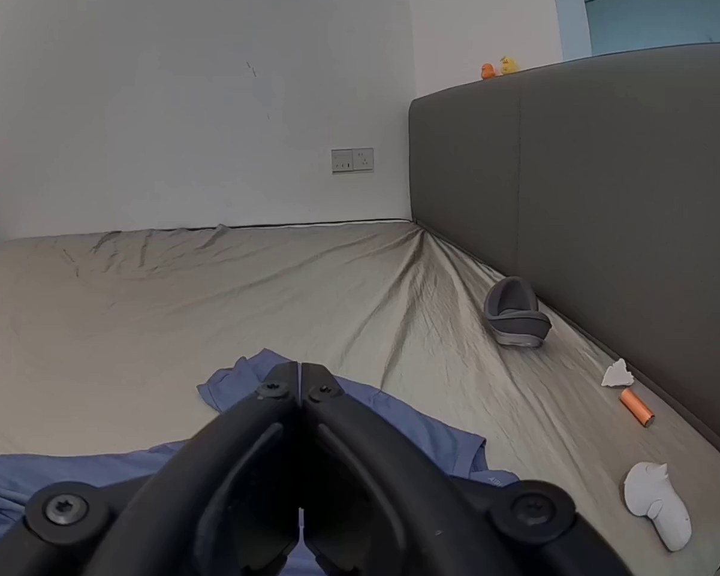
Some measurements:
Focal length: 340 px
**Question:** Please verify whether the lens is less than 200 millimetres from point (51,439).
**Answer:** No.

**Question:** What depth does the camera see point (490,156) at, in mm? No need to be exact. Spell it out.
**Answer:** Seven hundred eighty-two millimetres.

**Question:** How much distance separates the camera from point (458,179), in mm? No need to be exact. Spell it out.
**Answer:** Nine hundred sixty-six millimetres.

